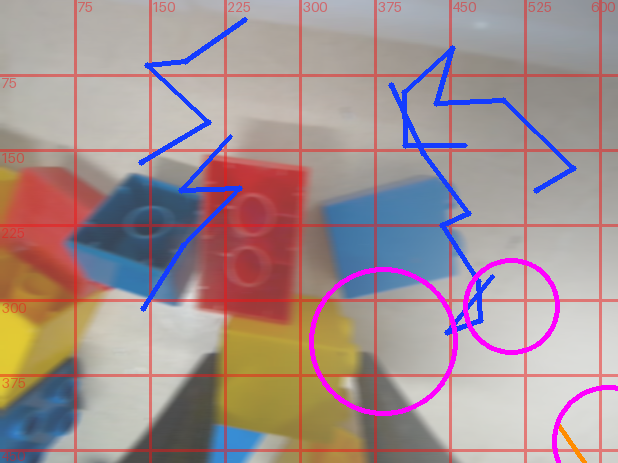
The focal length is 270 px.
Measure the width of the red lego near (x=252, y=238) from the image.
31 millimetres
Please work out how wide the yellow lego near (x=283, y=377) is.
42 millimetres
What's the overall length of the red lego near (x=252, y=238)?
47 millimetres
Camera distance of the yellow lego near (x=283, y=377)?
84 millimetres
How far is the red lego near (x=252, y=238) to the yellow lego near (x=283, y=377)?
41 millimetres
